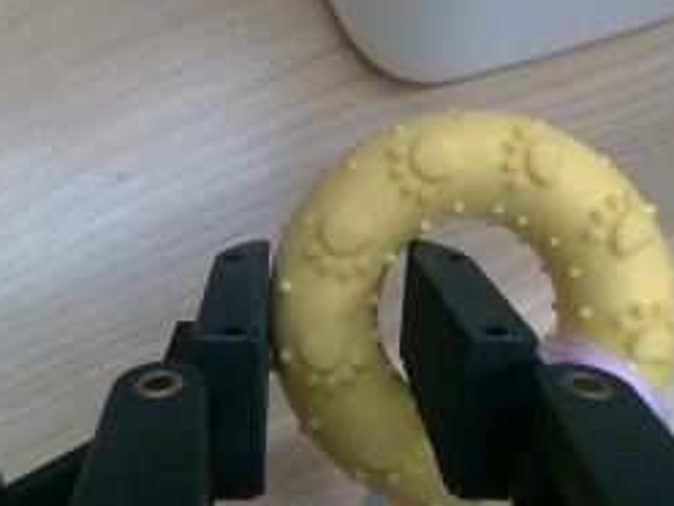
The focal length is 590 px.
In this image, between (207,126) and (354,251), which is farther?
(207,126)

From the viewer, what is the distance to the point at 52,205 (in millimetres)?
183

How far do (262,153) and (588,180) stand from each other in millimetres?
133

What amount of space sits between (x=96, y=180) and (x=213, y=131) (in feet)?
0.140

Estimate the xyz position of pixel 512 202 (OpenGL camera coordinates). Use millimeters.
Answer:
(25, 7, -86)

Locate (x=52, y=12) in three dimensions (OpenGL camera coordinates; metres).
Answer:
(-0.101, 0.086, -0.201)

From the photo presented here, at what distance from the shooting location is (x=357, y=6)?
7.73 inches

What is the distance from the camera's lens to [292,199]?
200 millimetres

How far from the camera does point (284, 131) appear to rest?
0.206 meters

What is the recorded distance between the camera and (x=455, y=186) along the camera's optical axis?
0.085 metres

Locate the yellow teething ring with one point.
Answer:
(338, 300)

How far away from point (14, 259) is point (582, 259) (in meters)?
0.162

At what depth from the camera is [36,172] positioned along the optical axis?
0.605 ft

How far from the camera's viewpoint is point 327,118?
21.0cm

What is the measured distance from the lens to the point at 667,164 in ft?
0.765

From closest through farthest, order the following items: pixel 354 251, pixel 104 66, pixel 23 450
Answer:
pixel 354 251, pixel 23 450, pixel 104 66

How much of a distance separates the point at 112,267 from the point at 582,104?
0.182m

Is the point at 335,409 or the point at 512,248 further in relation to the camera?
the point at 512,248
